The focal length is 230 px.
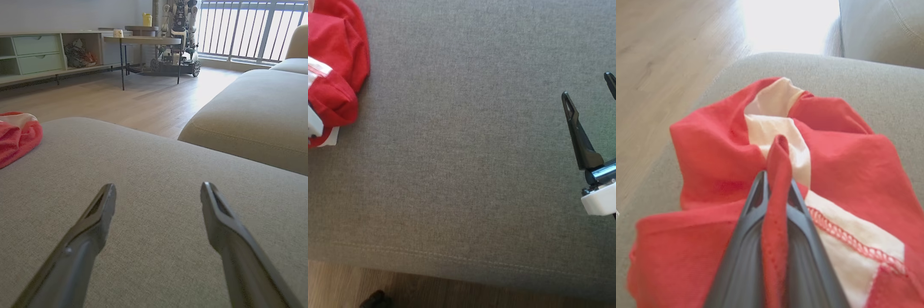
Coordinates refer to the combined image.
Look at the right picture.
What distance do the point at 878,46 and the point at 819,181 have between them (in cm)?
49.1

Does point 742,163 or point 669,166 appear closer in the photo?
point 742,163

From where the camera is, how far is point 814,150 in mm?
128

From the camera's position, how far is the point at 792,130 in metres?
0.14

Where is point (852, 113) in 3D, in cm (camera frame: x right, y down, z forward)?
(6.0, -2.9, 16.8)

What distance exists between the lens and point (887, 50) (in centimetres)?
47.0

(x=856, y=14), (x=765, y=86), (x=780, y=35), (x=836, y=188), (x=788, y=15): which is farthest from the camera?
(x=788, y=15)

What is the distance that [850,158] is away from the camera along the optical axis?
4.86 inches

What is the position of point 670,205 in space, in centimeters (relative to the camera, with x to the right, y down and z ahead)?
(-6.9, 3.6, 16.0)

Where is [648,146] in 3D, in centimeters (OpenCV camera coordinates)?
(-34.7, -2.0, 66.1)

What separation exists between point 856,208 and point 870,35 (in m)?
0.56

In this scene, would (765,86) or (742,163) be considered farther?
(765,86)

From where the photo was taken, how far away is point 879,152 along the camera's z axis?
12.5 centimetres

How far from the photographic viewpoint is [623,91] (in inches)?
32.11

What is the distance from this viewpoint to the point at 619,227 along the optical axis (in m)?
0.16

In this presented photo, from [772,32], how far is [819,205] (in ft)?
3.69

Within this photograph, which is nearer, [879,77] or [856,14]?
[879,77]

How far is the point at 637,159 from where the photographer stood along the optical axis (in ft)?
2.06

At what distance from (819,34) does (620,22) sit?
95.2cm

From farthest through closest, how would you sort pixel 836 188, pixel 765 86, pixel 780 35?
pixel 780 35, pixel 765 86, pixel 836 188

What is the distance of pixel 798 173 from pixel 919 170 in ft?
0.34

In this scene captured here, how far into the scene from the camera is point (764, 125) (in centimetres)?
14.0

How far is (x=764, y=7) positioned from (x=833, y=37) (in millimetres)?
440
